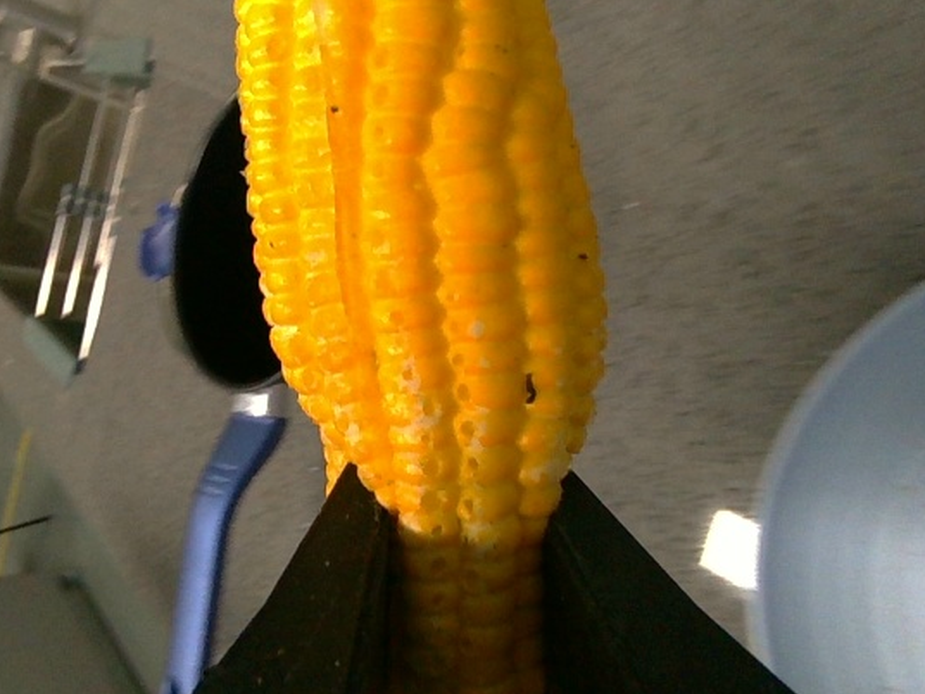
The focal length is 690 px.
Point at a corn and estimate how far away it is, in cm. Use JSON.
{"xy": [428, 244], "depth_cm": 7.3}
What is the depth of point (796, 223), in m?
0.25
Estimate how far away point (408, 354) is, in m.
0.07
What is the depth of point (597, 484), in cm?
28.8
